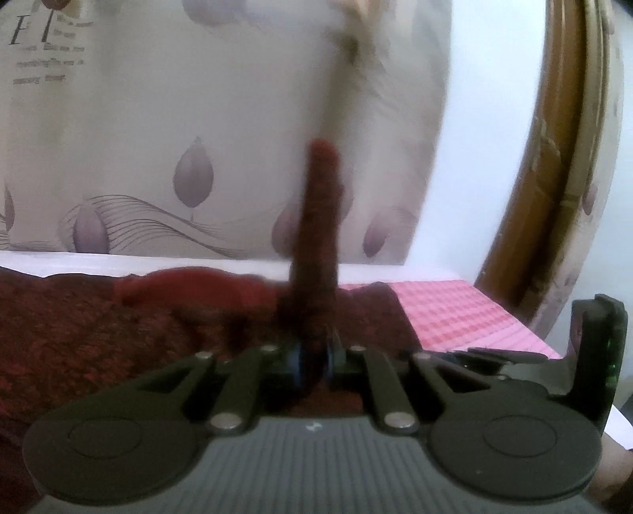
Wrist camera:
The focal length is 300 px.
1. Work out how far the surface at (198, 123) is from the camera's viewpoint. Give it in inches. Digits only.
12.2
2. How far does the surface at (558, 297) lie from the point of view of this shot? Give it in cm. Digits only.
94.5
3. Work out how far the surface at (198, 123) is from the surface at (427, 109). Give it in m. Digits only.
0.365
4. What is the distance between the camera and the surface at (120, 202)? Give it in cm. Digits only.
30.5
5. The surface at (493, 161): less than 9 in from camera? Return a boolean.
False
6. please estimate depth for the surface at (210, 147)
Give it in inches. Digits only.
13.1
